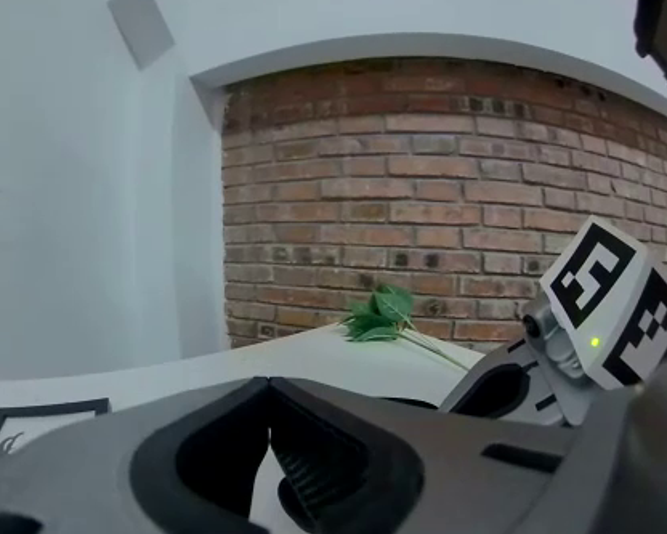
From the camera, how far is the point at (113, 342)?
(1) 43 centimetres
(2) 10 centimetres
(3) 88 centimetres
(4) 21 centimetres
(1)
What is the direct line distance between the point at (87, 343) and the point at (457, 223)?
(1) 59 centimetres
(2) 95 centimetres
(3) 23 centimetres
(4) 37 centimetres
(2)
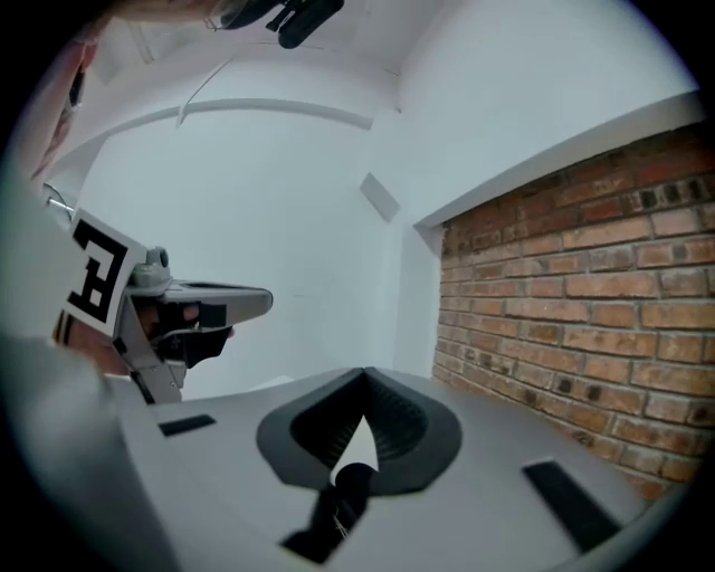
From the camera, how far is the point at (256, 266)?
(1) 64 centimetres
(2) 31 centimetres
(1)
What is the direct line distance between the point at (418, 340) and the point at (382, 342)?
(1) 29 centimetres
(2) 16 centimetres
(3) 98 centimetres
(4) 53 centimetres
(2)
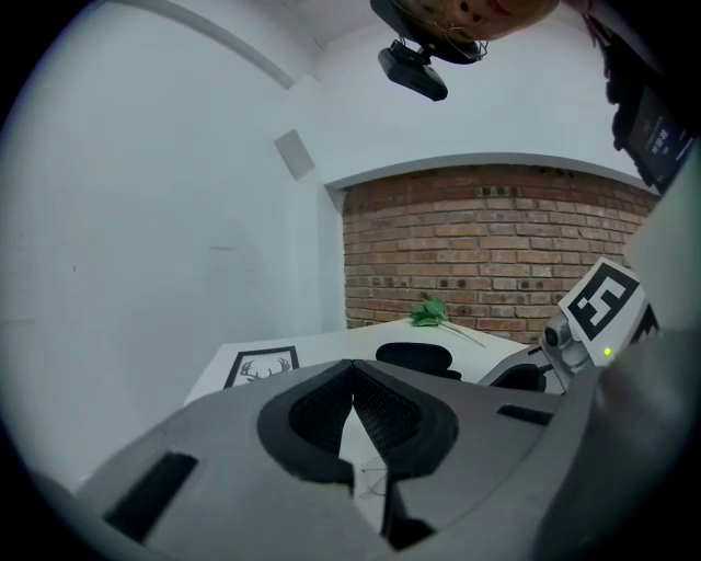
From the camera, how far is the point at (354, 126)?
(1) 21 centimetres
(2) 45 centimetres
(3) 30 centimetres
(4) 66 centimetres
(4)
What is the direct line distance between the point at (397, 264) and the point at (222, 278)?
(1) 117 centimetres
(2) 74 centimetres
(2)
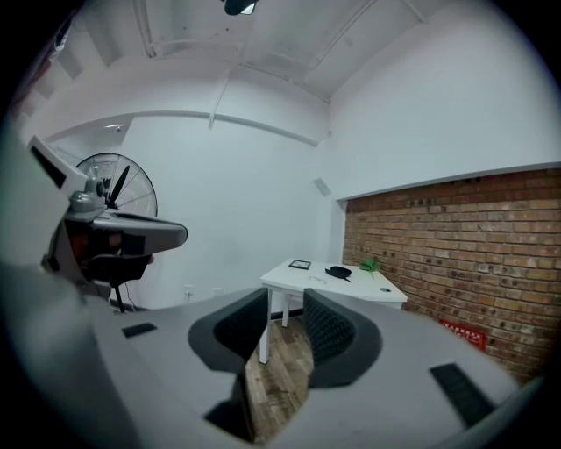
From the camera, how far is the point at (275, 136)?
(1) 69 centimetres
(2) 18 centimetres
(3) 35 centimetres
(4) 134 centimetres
(4)
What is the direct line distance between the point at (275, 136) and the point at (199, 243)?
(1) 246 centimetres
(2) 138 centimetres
(2)
